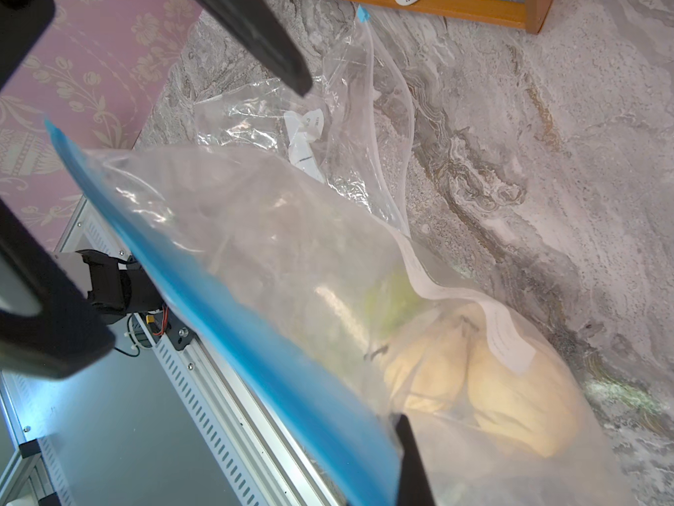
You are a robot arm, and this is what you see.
Input: Ranking point [45, 156] and point [551, 155] by distance from the camera, which comes out farther?
Output: point [45, 156]
Input: Which is closer: point [220, 105], point [282, 408]?
Output: point [282, 408]
Input: How much distance separates the camera from point [28, 439]?
Output: 80.8 centimetres
